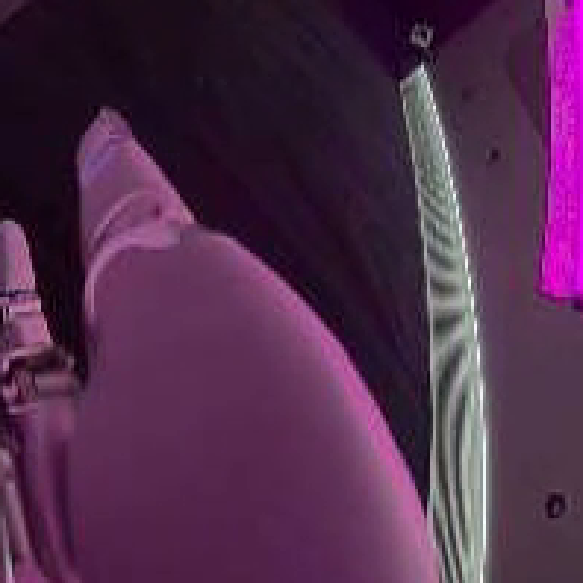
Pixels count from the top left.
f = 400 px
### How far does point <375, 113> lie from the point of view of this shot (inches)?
Maybe 91.9 in.

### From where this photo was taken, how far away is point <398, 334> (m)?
Estimated at 1.544 m.

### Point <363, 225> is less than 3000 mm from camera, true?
yes

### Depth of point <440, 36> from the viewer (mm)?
Somewhere near 3062 mm.

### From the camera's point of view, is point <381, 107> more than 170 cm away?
yes

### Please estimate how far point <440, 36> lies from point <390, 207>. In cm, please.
roughly 190.6 cm

